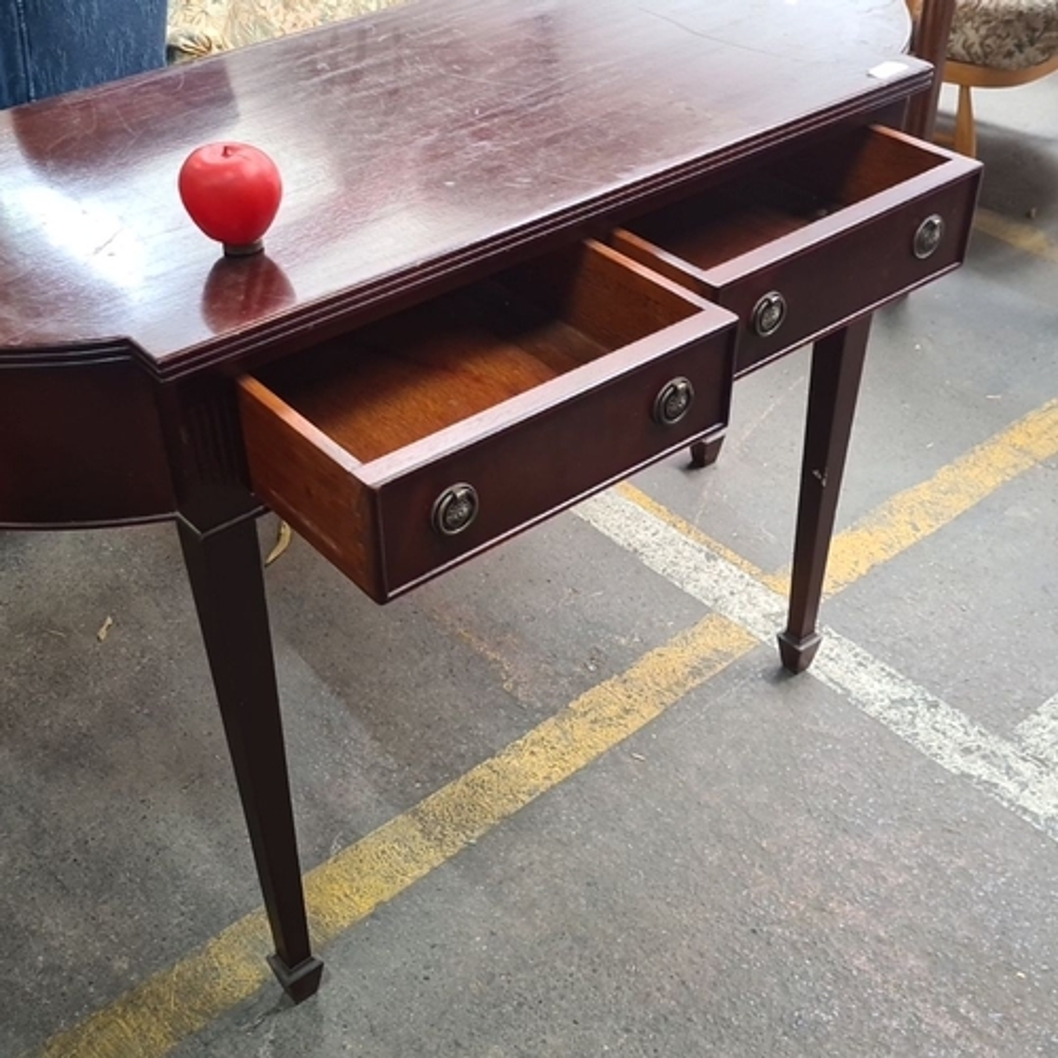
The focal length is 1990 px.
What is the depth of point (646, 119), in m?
1.79
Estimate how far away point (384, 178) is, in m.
1.69
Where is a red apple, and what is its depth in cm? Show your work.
Position in the image: (231, 193)
Edges: (206, 144), (259, 248)
Size in the image = √((259 − 206)² + (248 − 144)²) = 117 px
Physical size ≈ 8.8 cm
Depth = focal length × physical size ÷ size in the image = 1990 × 8.8 ÷ 117 = 149.7 cm
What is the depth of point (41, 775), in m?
2.14
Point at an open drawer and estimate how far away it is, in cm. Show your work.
Position in the image: (485, 413)
Edges: (257, 489), (731, 320)
Size in the image = √((731 − 257)² + (489 − 320)²) = 503 px
Physical size ≈ 39.9 cm
Depth = focal length × physical size ÷ size in the image = 1990 × 39.9 ÷ 503 = 157.9 cm
